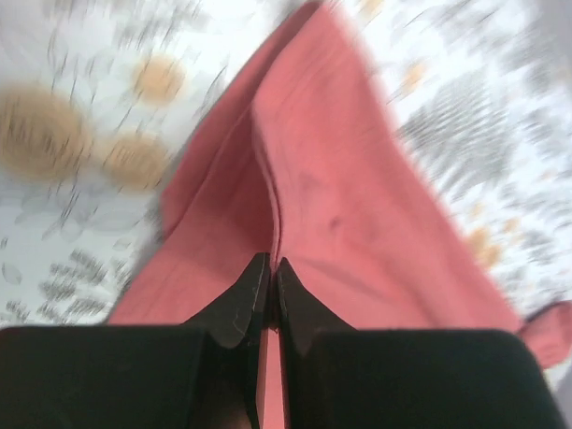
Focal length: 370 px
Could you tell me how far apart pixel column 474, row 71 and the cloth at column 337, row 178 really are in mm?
Around 148mm
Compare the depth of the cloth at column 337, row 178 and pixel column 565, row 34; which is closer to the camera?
The cloth at column 337, row 178
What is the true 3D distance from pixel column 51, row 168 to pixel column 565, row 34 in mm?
Around 422mm
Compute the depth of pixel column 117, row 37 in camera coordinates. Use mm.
Around 154mm
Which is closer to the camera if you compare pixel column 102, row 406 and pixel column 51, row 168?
Pixel column 102, row 406
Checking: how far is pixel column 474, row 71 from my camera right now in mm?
Around 283mm
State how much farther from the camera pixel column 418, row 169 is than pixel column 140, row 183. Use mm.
Around 100mm
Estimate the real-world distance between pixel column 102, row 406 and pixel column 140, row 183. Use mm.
Around 161mm
